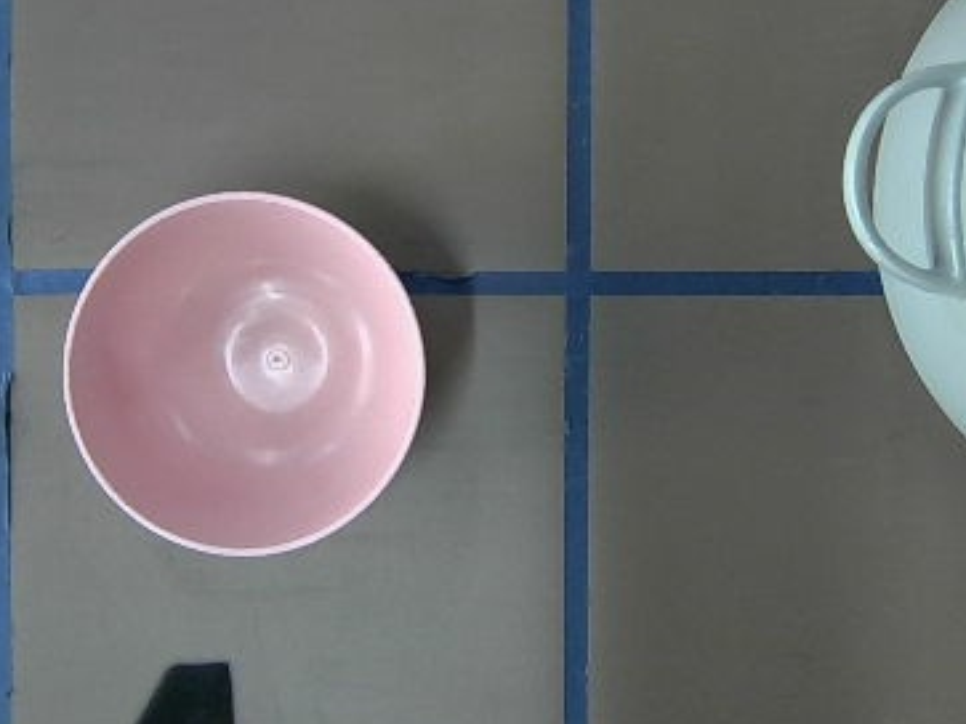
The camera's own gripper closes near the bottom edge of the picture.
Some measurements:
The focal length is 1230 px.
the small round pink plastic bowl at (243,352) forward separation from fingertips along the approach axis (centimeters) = 34
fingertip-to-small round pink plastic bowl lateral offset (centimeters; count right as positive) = -12
